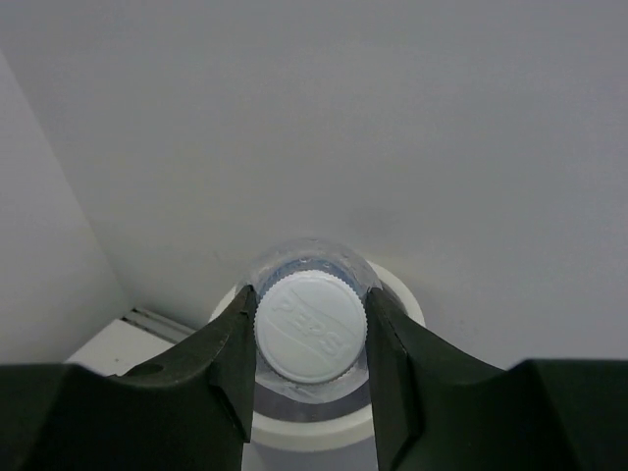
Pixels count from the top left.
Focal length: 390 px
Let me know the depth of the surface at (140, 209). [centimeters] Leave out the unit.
73.5
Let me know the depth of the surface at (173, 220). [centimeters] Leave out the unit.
69.9
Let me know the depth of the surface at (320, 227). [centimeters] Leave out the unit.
53.7
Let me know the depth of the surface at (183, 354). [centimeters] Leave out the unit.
8.4
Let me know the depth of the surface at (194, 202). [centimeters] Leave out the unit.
64.4
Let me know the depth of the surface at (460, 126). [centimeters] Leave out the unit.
38.0
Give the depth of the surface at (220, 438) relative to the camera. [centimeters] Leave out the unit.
8.4
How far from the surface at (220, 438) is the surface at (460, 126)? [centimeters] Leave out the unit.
37.1
